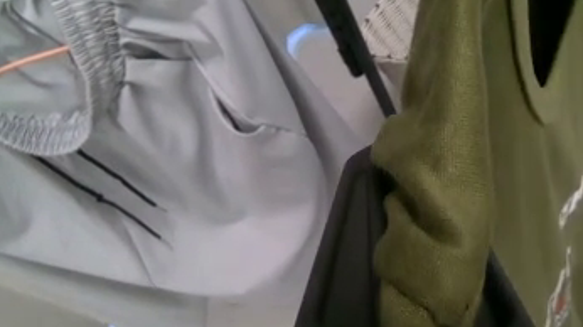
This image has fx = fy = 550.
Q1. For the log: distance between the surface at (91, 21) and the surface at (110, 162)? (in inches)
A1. I get 6 inches.

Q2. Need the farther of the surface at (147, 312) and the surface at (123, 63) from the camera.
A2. The surface at (147, 312) is the more distant one.

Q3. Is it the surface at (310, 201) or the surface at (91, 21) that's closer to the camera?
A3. That's the surface at (91, 21).

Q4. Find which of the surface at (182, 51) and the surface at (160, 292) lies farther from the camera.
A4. The surface at (160, 292) is farther.

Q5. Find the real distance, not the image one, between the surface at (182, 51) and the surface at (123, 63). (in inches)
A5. approx 2 inches

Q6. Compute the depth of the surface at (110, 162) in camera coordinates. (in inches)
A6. About 21 inches from the camera.

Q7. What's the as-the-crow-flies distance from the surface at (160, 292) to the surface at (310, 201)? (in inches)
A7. They're about 11 inches apart.

